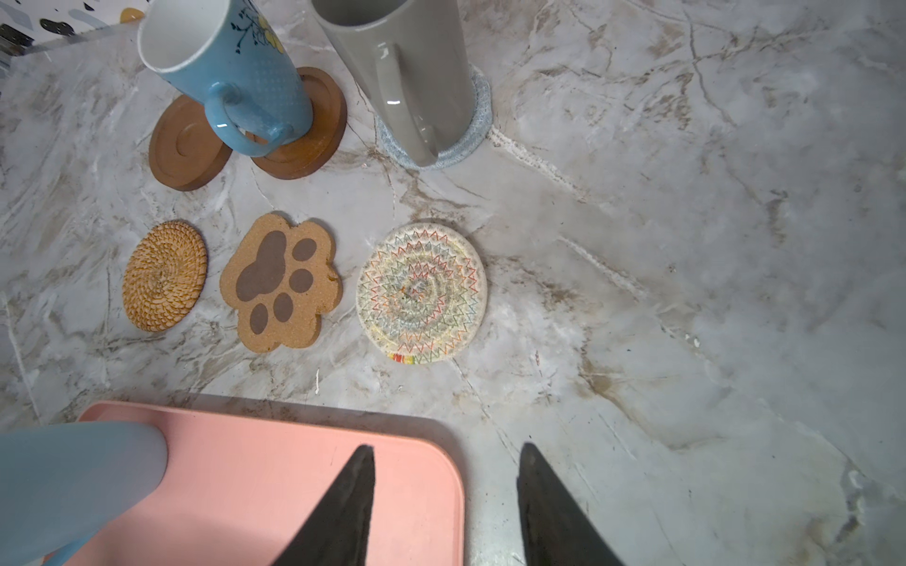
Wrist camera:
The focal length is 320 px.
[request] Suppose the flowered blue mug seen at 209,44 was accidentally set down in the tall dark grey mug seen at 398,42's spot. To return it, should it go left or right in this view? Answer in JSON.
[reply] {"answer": "left"}
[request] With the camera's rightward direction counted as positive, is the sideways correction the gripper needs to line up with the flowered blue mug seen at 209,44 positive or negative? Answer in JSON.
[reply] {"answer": "negative"}
